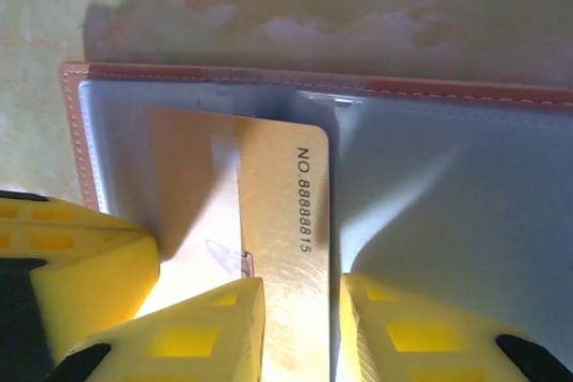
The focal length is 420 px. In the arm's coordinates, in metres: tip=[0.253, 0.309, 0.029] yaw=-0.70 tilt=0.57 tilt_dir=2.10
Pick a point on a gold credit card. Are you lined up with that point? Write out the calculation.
Gold credit card: at (286, 185)
Going straight down, the gripper lands at: (324, 272)
Offset right in the picture ~ -0.008 m
Offset up in the picture ~ 0.022 m
Picture right, in the arm's axes = (cos(yaw), sin(yaw)) = (cos(-0.70), sin(-0.70)) = (0.765, -0.644)
Picture up, in the arm's axes = (-sin(yaw), cos(yaw)) = (0.644, 0.765)
Move = offset right * picture right + offset up * picture up = -0.008 * (0.765, -0.644) + 0.022 * (0.644, 0.765) = (0.008, 0.022) m
Goal = tip + move = (0.253, 0.309) + (0.008, 0.022) = (0.261, 0.331) m
Length of the move = sqrt(0.008**2 + 0.022**2) = 0.023 m
Lined up (within 0.02 m)? 0.023 >= 0.02, so no
